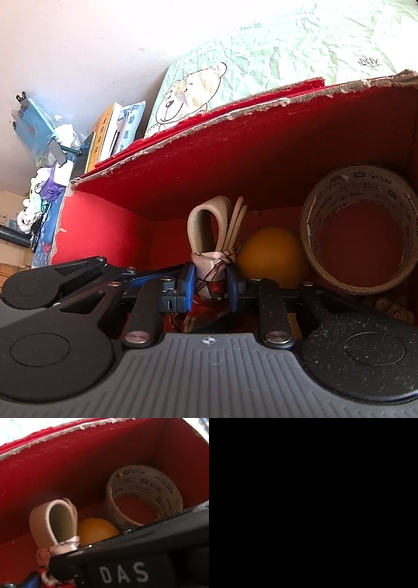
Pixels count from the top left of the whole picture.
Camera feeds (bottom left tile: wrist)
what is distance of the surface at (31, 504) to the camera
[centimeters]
About 18.5 centimeters
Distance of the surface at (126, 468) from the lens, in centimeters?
About 22.3 centimeters
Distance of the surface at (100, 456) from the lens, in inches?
About 7.3 inches
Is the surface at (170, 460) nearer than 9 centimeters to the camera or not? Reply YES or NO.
NO
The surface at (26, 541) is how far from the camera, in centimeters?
About 22.1 centimeters
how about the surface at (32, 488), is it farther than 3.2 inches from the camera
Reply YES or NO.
YES
